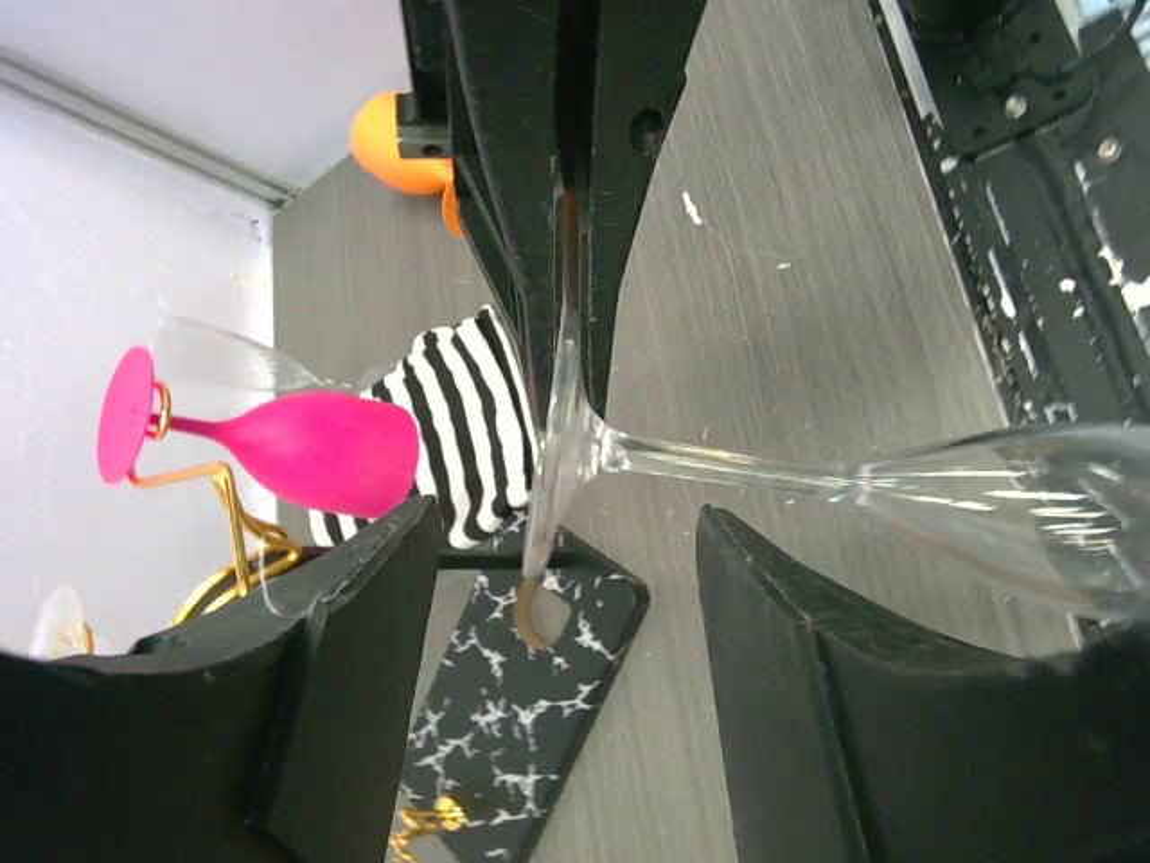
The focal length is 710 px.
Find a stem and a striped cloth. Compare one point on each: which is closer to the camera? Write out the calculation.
Stem: pixel (629, 453), depth ≈ 18.1 cm
Striped cloth: pixel (457, 382), depth ≈ 62.7 cm
Compare the depths: 18.1 < 62.7
Closer to the camera: stem
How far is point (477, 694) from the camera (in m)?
0.55
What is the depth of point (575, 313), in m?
0.18
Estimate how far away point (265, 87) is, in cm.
77.6
